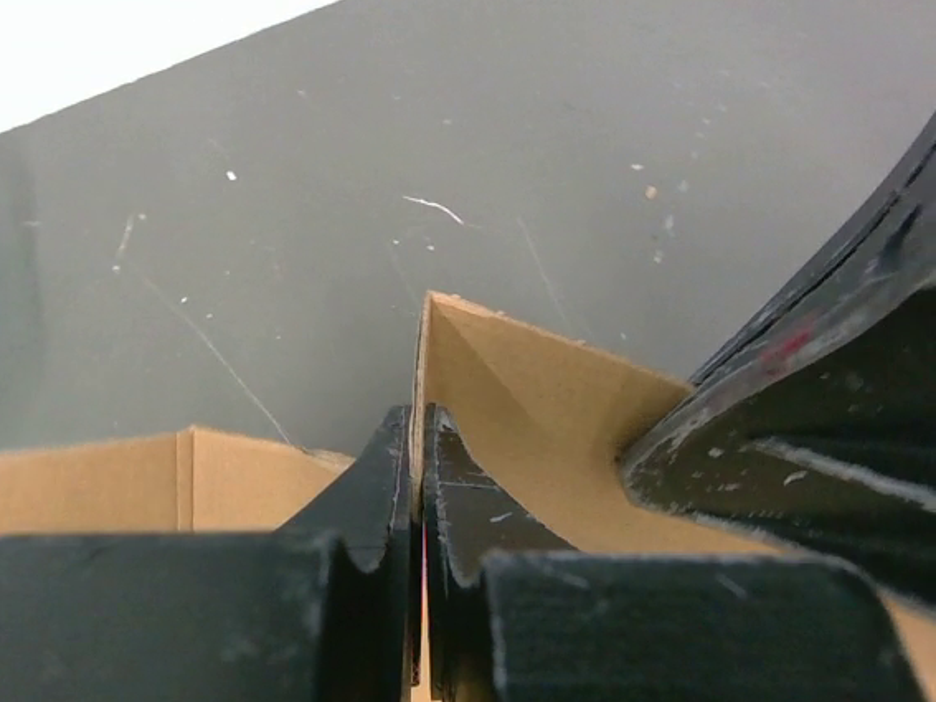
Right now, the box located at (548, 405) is 31 mm from the gripper tips.
